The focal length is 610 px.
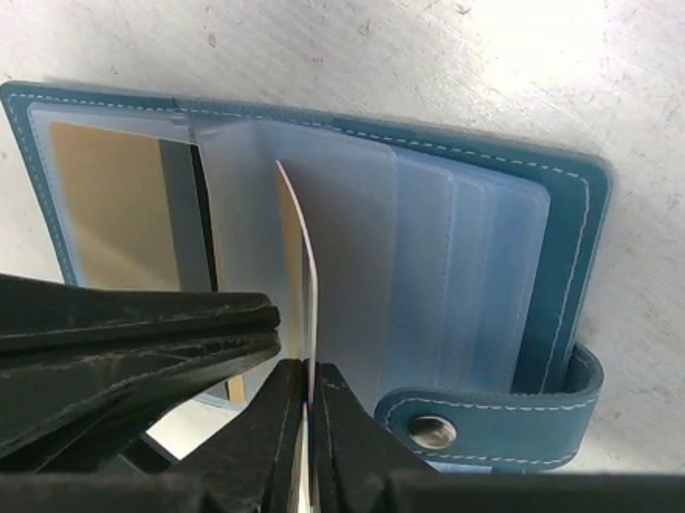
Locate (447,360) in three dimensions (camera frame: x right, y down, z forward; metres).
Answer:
(0.026, 0.026, 0.151)

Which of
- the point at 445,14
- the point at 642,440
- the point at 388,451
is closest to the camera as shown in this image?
the point at 388,451

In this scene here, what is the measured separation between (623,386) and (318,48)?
3.86 inches

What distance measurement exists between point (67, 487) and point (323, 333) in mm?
137

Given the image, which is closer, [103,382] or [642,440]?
[103,382]

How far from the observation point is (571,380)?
0.436ft

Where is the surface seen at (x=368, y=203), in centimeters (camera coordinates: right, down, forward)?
(0.6, -1.2, 14.3)

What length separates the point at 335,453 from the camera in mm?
86

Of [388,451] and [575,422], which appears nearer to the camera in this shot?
[388,451]

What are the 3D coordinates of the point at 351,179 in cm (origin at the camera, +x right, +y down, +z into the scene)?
(0.2, -1.8, 14.2)

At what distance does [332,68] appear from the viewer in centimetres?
13.2

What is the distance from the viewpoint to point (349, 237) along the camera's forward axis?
5.90 inches

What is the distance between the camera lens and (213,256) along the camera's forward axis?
0.568ft

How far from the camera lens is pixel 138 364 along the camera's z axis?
0.357 ft

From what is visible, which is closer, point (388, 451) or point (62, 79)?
point (388, 451)

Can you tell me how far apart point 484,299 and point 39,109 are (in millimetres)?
135

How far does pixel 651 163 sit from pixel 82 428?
115 millimetres

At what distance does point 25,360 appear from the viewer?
0.319 feet

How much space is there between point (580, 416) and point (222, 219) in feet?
0.331

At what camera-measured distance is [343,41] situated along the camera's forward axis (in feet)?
0.421

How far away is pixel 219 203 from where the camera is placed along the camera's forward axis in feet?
0.538

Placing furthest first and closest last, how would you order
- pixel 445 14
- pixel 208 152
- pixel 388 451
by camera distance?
pixel 208 152 → pixel 445 14 → pixel 388 451
